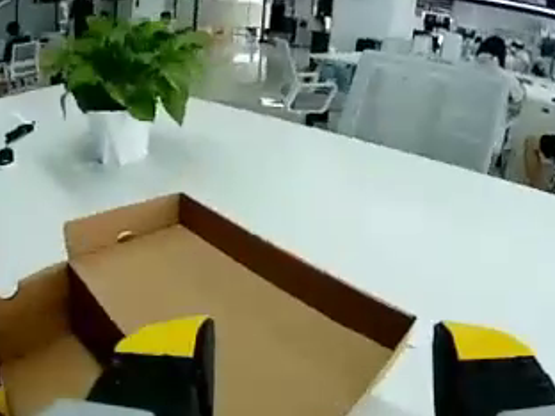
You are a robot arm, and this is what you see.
* **d(the surface at column 230, row 128, the surface at column 427, row 411) (cm):** 88
* **the surface at column 477, row 244/the surface at column 134, row 189 closer to camera:** surface at column 477, row 244
* **camera-to-surface at column 532, row 281 distance (cm):** 46
